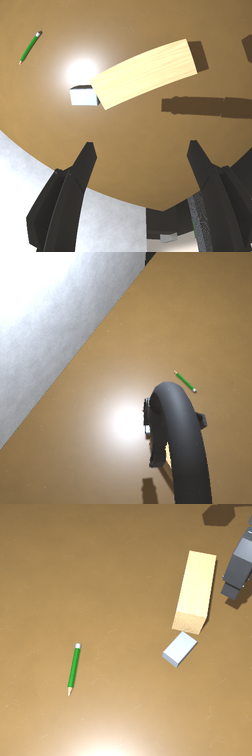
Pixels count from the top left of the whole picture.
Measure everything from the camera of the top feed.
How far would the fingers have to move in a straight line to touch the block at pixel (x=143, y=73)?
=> I'd put it at 10.6cm.
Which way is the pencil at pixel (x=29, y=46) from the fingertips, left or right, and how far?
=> 25.4cm to the left to line up with the pencil at pixel (x=29, y=46).
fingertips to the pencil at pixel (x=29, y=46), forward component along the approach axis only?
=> 13.4cm along the approach axis.
